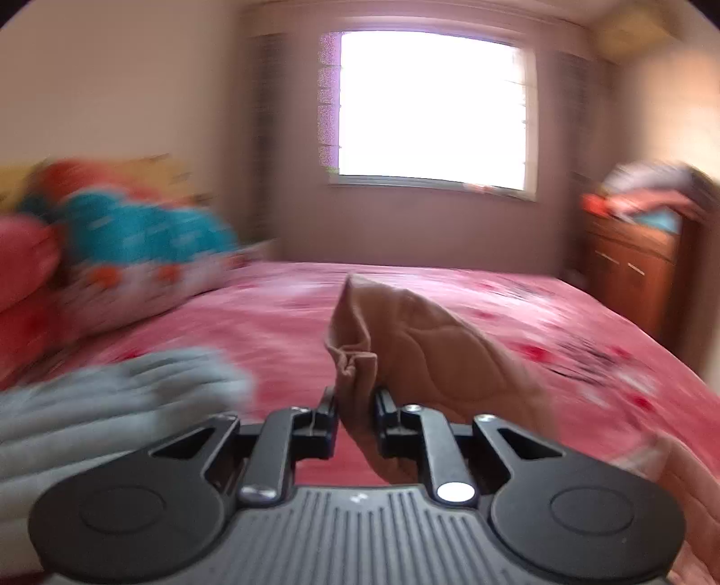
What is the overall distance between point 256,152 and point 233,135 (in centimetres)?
25.2

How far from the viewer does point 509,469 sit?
0.213 ft

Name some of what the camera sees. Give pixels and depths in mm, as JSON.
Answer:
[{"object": "bedspread", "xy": [279, 324], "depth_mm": 776}, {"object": "grey garment", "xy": [112, 400], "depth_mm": 270}]

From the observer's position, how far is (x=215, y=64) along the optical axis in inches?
65.92

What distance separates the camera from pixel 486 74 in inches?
68.30

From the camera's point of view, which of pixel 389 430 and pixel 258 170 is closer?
pixel 389 430

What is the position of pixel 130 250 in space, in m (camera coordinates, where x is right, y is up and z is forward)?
(-0.543, 0.158, 0.656)

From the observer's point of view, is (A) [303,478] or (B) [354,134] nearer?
(A) [303,478]

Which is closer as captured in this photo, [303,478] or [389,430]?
[389,430]

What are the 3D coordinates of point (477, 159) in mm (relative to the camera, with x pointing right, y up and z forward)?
(789, 1047, 1963)

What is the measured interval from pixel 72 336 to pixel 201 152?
174.1 cm

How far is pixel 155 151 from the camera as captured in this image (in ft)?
4.802

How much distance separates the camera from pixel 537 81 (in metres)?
1.619

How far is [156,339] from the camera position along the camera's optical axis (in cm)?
65.6

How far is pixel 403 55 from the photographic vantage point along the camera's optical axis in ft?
5.885

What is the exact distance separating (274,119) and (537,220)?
1956 millimetres

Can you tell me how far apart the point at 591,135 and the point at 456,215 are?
1172 mm

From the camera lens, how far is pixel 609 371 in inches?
20.96
